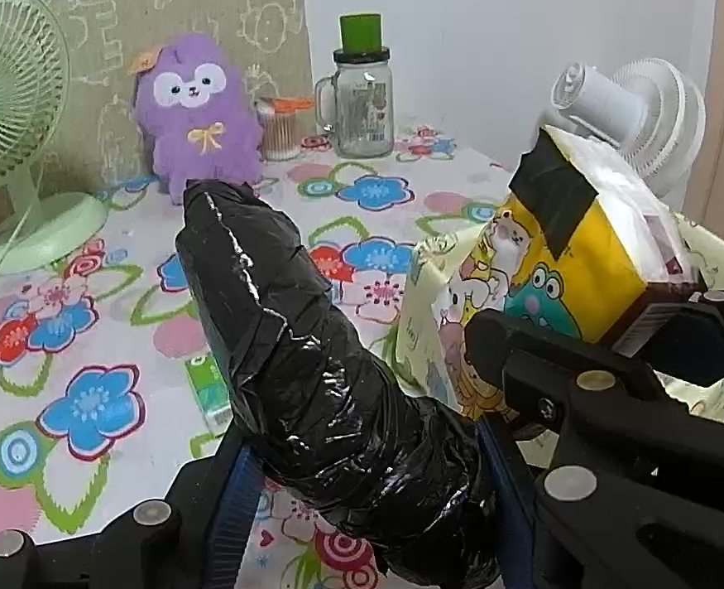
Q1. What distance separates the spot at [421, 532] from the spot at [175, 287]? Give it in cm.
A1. 39.4 centimetres

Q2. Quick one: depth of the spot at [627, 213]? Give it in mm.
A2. 91 millimetres

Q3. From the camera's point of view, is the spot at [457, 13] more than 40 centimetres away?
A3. yes

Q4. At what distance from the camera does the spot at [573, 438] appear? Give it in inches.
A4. 2.8 inches

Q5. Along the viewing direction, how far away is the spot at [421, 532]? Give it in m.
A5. 0.089 metres

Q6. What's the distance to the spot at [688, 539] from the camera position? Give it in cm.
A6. 4.8 centimetres

